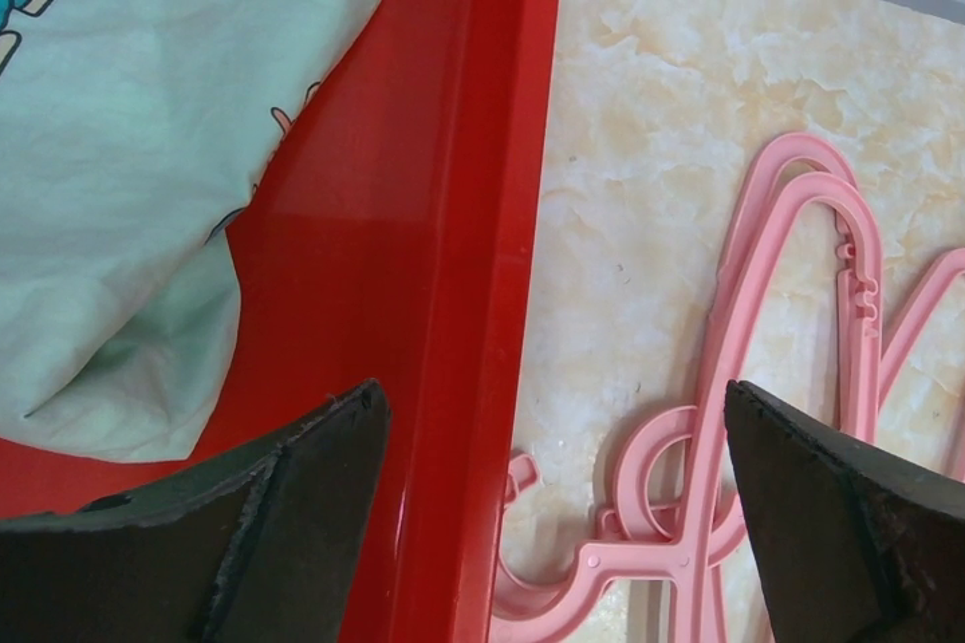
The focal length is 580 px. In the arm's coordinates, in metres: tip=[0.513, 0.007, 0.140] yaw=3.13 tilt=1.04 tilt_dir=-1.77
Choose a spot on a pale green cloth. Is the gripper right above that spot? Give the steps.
Pale green cloth: at (129, 133)
Where the gripper would land: (516, 398)
Offset right in the image ~ -0.131 m
Offset up in the image ~ 0.092 m
Image right, in the arm's axes = (cos(yaw), sin(yaw)) = (cos(3.13), sin(3.13)) = (-1.000, 0.012)
Image up, in the arm's axes = (-sin(yaw), cos(yaw)) = (-0.012, -1.000)
Move = offset right * image right + offset up * image up = -0.131 * (-1.000, 0.012) + 0.092 * (-0.012, -1.000) = (0.130, -0.094) m
Goal = tip + move = (0.513, 0.007) + (0.130, -0.094) = (0.643, -0.087) m
Distance to move = sqrt(0.130**2 + (-0.094)**2) = 0.160 m
Lined up (within 0.02 m)? 0.160 >= 0.02, so no
